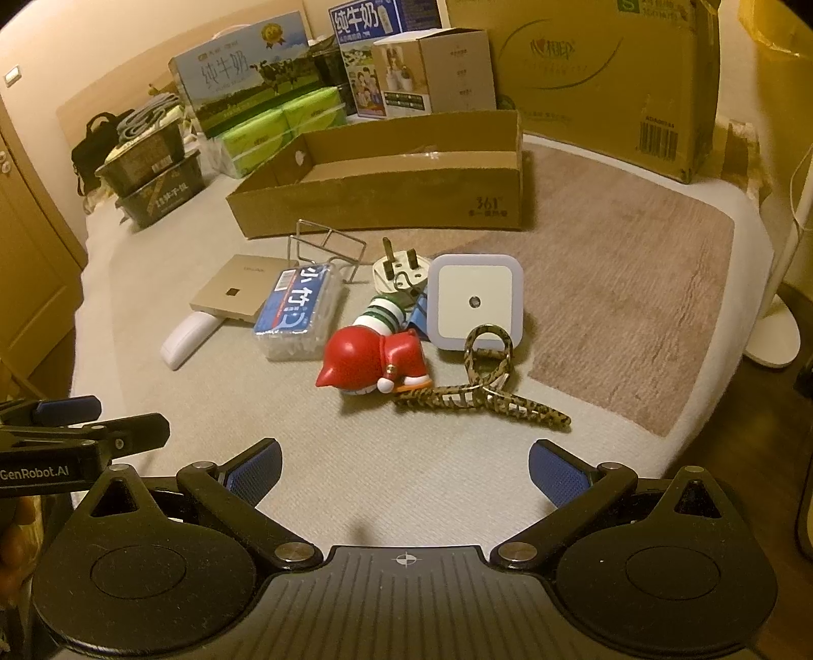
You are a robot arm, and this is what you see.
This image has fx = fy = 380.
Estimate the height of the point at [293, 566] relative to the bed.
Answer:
6.0 in.
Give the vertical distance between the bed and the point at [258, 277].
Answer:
0.6 in.
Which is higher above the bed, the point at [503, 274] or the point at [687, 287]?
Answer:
The point at [503, 274].
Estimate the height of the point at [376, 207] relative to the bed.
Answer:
1.1 in.
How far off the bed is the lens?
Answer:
8.3 in.
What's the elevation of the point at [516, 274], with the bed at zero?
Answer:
1.9 in.
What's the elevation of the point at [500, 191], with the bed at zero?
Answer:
1.6 in.
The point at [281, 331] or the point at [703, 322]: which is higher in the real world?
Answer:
The point at [281, 331].
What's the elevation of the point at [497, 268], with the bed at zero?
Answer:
2.0 in.
